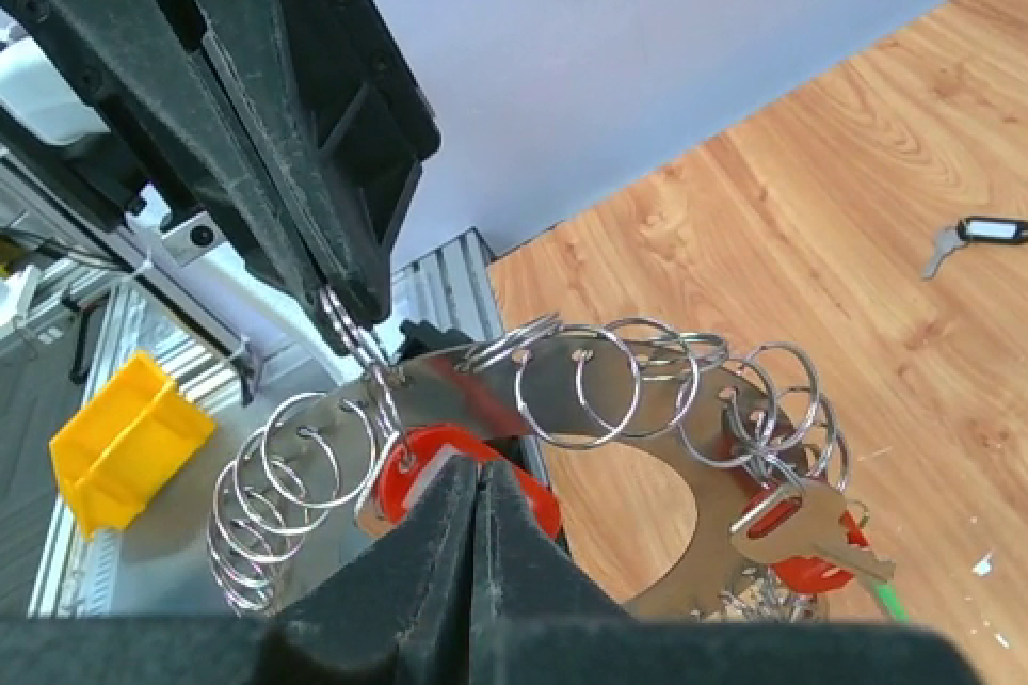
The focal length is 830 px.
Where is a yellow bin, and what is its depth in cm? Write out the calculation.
Pixel: (105, 440)
Opposite edges: (67, 505), (180, 391)
Apparent size = √((180 − 67)² + (505 − 391)²) = 161 px
Real size ≈ 16.1 cm
Depth = focal length × real size ÷ apparent size = 830 × 16.1 ÷ 161 = 83.0 cm
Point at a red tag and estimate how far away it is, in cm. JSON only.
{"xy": [406, 470], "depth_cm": 16.0}
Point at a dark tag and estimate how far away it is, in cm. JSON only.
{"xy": [980, 237], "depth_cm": 57.9}
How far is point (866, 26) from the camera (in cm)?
81.3
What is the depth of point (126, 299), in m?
1.235
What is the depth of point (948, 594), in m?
0.456
